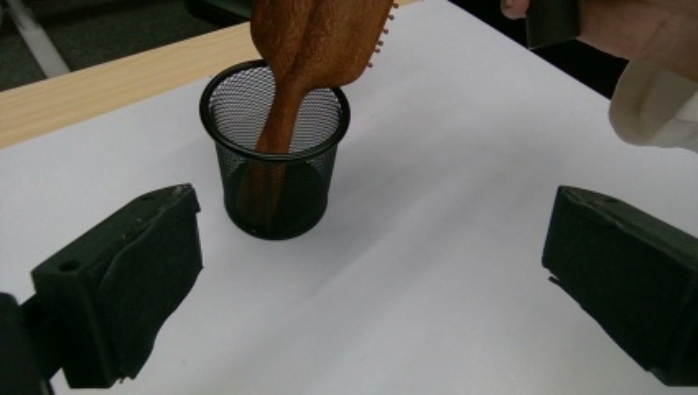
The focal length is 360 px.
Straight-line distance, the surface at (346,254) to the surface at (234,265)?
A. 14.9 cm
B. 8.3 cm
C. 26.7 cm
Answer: B
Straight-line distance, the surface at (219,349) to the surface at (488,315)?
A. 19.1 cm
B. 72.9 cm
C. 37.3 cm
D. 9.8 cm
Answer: A
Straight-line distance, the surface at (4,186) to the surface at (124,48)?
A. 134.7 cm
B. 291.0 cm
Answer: A
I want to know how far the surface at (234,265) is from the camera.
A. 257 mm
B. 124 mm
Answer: A
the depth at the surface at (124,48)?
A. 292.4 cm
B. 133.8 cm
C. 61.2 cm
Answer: B
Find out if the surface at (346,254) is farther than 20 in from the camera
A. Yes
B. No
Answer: B
